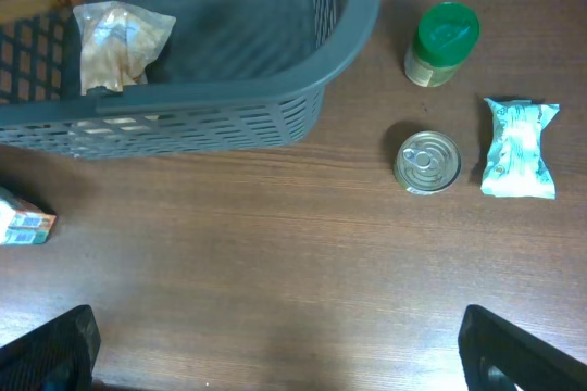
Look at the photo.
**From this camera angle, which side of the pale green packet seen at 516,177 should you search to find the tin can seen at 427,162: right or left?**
left

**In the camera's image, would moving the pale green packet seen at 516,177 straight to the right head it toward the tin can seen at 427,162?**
no

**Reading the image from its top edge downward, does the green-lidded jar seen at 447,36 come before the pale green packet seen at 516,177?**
yes

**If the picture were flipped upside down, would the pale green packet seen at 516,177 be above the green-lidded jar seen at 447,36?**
yes

